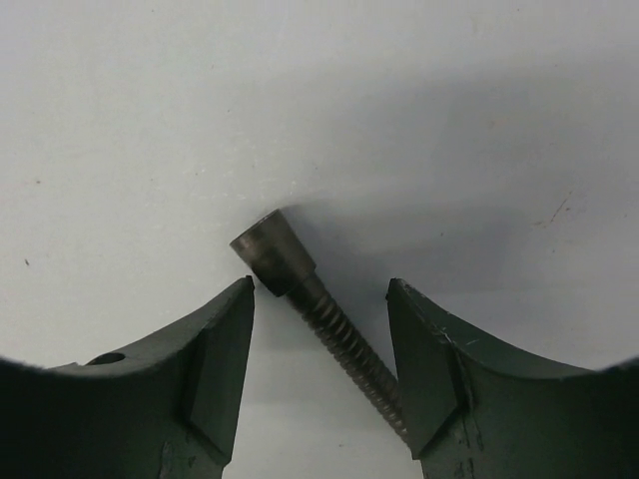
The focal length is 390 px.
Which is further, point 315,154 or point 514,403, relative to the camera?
point 315,154

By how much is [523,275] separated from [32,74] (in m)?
0.202

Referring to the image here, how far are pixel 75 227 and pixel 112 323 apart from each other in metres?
0.043

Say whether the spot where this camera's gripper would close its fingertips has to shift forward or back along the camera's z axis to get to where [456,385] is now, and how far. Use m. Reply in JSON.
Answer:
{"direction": "back", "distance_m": 0.077}

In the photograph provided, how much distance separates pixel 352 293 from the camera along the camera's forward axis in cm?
15.4

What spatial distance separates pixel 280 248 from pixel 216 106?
5.9cm

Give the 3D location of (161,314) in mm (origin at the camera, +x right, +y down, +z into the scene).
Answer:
(-68, 30, 163)

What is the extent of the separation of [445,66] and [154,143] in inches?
4.35

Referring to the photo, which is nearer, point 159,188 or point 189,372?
point 189,372

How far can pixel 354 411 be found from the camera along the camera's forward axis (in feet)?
0.545

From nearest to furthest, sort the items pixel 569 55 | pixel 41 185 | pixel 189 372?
1. pixel 189 372
2. pixel 569 55
3. pixel 41 185

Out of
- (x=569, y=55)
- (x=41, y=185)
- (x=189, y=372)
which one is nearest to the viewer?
(x=189, y=372)

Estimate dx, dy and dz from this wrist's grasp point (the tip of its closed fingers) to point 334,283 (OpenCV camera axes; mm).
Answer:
(6, 0, 4)

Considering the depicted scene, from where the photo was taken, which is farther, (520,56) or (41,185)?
(41,185)

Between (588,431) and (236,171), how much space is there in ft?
0.432

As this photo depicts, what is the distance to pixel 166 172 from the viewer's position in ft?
0.493

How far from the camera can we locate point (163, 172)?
0.150m

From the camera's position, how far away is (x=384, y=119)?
140 millimetres

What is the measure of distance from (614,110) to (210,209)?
15.0cm

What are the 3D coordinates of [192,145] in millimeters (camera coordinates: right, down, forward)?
(-50, -37, 147)

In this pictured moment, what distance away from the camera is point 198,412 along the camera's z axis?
0.083 meters

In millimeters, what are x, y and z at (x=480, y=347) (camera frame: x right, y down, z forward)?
(33, 22, 82)

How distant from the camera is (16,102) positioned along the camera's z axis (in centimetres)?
14.9

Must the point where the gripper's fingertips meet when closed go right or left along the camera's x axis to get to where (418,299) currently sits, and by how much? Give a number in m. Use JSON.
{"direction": "right", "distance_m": 0.029}

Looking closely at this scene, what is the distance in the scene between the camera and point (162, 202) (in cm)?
15.3

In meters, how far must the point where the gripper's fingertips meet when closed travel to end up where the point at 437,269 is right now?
0.045

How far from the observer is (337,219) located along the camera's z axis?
149 millimetres
